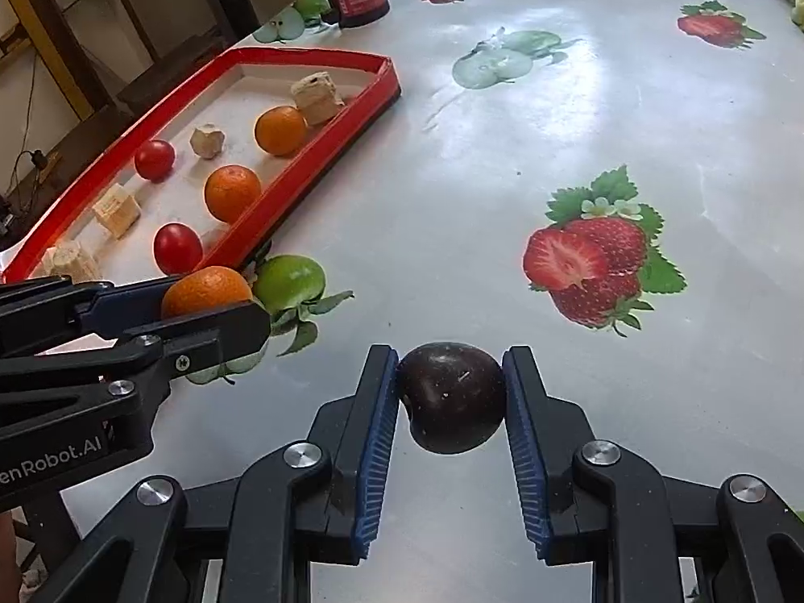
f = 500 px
If the camera were pointing due north, would the orange at pixel 234,189 be east or west of the dark plum-like fruit at pixel 449,384?
west
If a wiper moved rightward across the whole photo, which would it pass later, the orange at pixel 234,189 or the dark plum-like fruit at pixel 449,384?
the dark plum-like fruit
Scanning the photo from top to bottom, which of the dark plum-like fruit at pixel 449,384 or the orange at pixel 234,189 would you reach last?
the dark plum-like fruit
